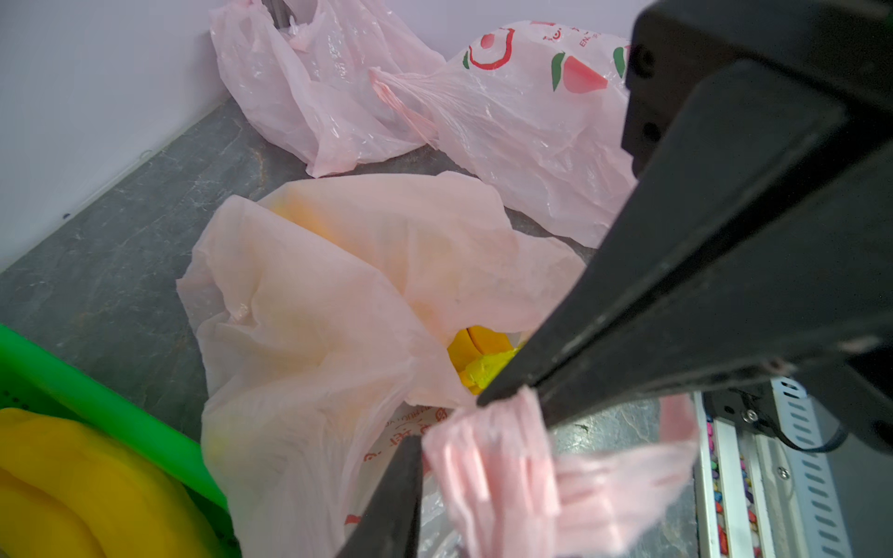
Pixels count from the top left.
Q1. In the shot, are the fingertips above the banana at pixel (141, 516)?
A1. Yes.

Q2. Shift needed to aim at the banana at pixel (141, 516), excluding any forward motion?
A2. 0.163 m to the left and 0.092 m down in the tool frame.

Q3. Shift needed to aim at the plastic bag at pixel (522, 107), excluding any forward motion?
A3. 0.081 m to the right and 0.086 m up in the tool frame.

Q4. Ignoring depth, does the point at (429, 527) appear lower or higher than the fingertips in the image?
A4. The point at (429, 527) is lower in the image.

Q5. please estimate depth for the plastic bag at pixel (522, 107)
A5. 0.352 m, roughly.

